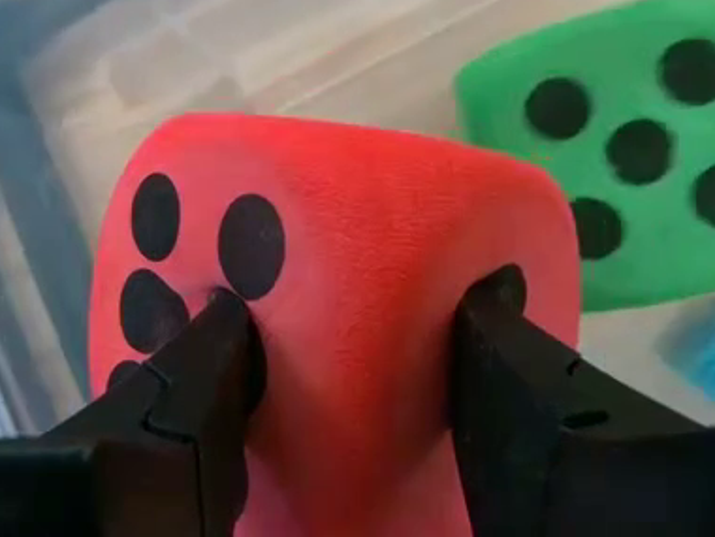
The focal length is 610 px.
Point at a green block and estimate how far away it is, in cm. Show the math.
Position in the image: (636, 97)
Edge pixels: (601, 11), (683, 296)
Size in the image = sqrt((683 - 601)^2 + (296 - 11)^2) = 297 px
Actual size: about 7.7 cm
Distance = focal length * actual size / size in the image = 610 * 7.7 / 297 = 15.8 cm
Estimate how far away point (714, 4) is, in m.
0.151
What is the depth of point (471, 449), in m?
0.082
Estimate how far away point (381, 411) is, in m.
0.083
